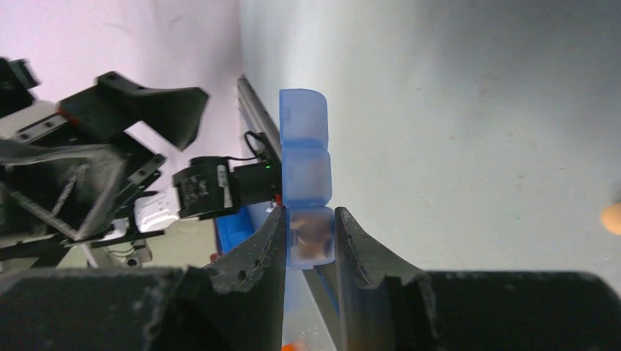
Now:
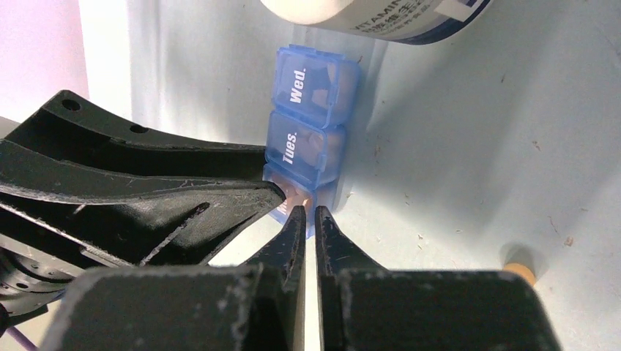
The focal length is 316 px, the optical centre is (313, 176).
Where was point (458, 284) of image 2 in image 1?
on the gripper
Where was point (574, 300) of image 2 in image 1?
out of view
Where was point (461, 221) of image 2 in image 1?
[566, 158]
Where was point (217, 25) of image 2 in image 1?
out of view
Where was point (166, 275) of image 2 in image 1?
on the gripper
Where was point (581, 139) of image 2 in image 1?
out of view
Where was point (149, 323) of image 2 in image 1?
on the gripper
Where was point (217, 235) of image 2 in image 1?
moved
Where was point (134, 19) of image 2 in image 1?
out of view
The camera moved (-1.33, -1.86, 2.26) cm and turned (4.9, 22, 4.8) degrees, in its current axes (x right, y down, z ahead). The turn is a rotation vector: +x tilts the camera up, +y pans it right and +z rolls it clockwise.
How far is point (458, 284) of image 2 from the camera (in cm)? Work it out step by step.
Same point in image 1: it moves with the camera, so can't triangulate
Estimated depth ≈ 3.4 cm
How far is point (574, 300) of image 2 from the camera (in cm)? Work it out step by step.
Same point in image 1: out of view, so can't triangulate
Estimated depth ≈ 9.8 cm
